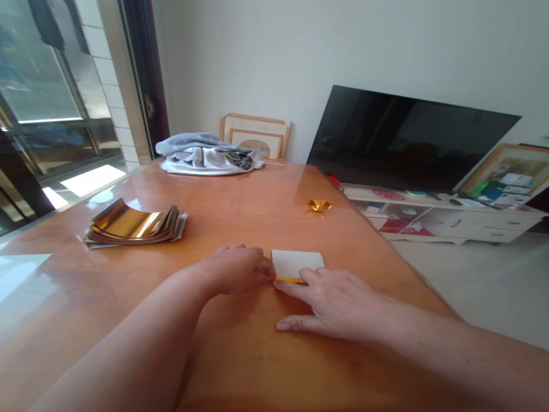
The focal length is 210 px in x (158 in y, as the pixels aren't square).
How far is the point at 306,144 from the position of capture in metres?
1.428

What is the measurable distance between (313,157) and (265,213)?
7191 millimetres

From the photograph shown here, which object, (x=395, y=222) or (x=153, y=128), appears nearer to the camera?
(x=153, y=128)

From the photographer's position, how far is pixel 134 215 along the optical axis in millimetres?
420

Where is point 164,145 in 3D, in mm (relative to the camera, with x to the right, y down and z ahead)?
(-476, -347, 896)

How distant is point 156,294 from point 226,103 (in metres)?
1.650

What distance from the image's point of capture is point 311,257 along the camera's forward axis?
0.414 meters

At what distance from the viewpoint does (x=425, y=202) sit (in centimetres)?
164.2

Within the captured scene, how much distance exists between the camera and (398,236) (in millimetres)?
1902

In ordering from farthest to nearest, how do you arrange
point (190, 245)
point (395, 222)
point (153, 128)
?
1. point (395, 222)
2. point (153, 128)
3. point (190, 245)

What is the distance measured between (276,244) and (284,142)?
1.318m

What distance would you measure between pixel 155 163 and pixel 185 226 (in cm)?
110.1

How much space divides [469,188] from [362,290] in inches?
90.21

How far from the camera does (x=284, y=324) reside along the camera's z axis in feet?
0.872

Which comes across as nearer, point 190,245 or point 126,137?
point 190,245

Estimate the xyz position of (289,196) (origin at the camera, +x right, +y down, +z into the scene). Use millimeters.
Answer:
(55, -45, 730)

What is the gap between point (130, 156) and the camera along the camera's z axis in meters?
1.374

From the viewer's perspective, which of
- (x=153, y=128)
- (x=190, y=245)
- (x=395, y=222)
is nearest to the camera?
(x=190, y=245)

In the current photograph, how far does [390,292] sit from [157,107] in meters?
1.526

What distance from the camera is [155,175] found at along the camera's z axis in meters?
1.348

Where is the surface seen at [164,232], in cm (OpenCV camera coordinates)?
(-20.9, 6.7, 38.3)

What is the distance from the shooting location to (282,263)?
0.389 meters
